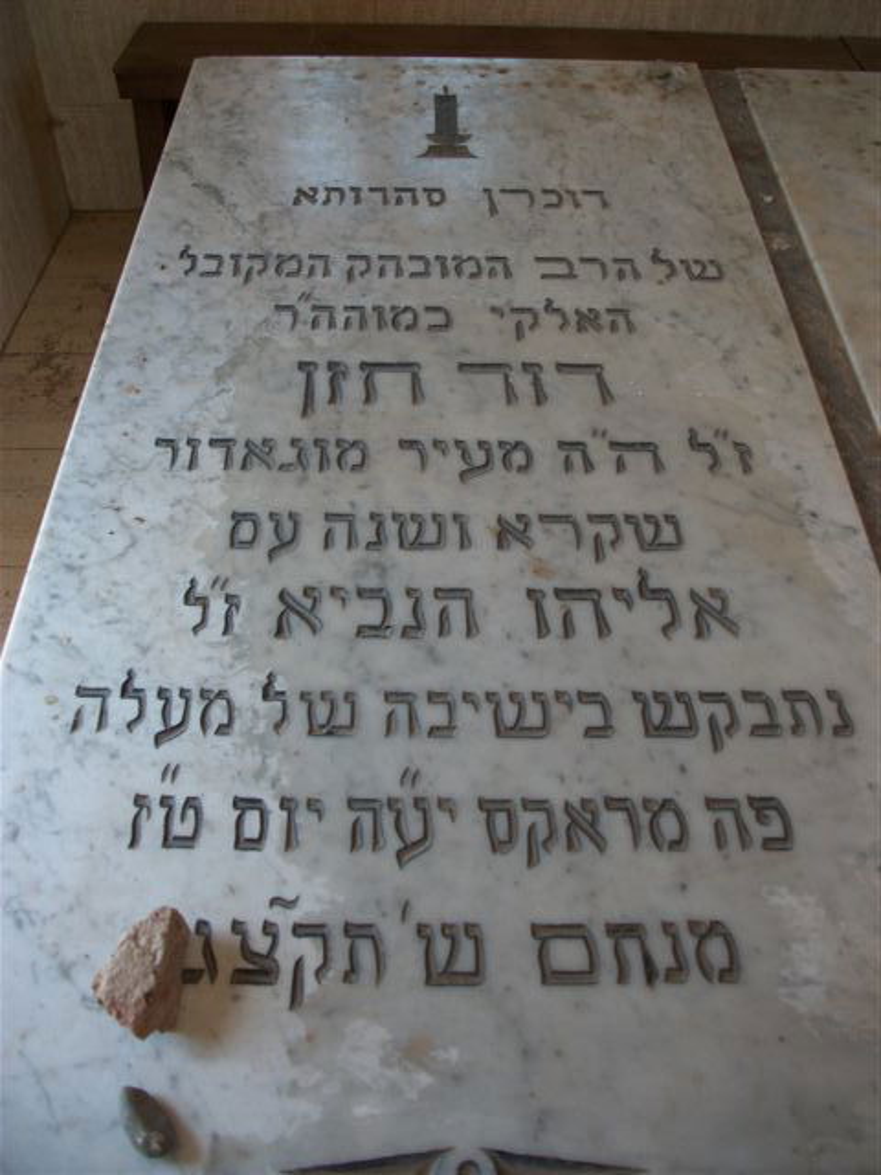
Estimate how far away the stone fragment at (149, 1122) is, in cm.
75.4
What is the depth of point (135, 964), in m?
0.784
